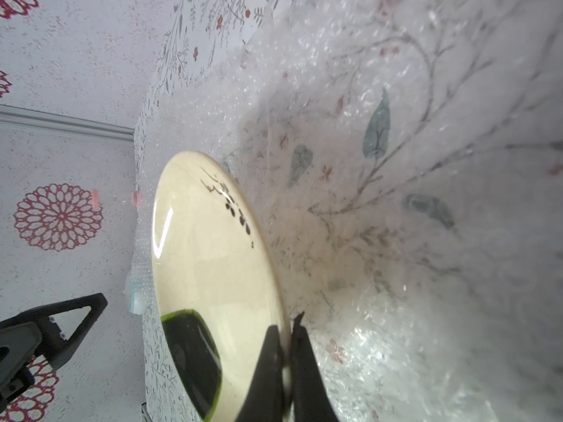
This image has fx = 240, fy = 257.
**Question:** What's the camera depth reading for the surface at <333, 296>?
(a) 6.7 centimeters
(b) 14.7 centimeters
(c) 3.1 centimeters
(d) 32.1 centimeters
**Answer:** (b) 14.7 centimeters

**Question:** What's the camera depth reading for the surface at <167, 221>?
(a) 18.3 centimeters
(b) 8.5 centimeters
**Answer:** (a) 18.3 centimeters

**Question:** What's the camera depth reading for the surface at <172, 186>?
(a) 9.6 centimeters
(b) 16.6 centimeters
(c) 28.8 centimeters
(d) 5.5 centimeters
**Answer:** (b) 16.6 centimeters

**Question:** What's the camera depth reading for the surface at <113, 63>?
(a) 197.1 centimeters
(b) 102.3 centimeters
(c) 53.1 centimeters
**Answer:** (c) 53.1 centimeters

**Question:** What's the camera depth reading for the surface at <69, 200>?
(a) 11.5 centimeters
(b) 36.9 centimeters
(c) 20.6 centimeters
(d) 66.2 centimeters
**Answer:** (d) 66.2 centimeters

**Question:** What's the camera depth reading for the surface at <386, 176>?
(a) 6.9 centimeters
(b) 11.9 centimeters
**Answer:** (b) 11.9 centimeters

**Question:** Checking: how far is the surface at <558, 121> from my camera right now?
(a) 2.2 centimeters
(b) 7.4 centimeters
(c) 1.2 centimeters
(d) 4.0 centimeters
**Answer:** (b) 7.4 centimeters

